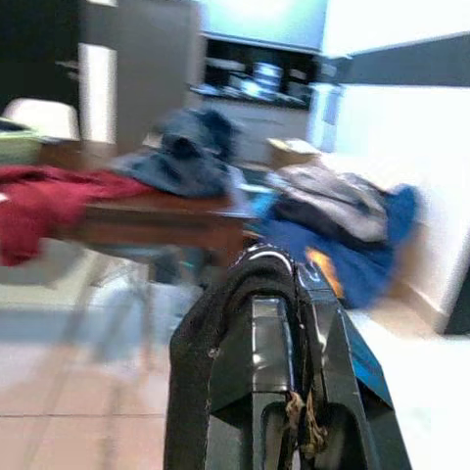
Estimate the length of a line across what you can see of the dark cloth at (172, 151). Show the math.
Physical size ~ 16.4 cm
Edge pixels: (167, 191), (179, 110)
Size in pixels = sqrt((179 - 167)**2 + (191 - 110)**2) = 82 px
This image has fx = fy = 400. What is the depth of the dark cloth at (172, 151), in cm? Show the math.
Depth = focal length * physical size / size in pixels = 400 * 16.4 / 82 = 80.0 cm
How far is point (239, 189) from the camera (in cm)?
85.9
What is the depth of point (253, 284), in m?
0.09
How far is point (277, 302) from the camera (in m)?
0.08
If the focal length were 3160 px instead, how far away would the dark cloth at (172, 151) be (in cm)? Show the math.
Depth = focal length * physical size / size in pixels = 3160 * 16.4 / 82 = 632.0 cm
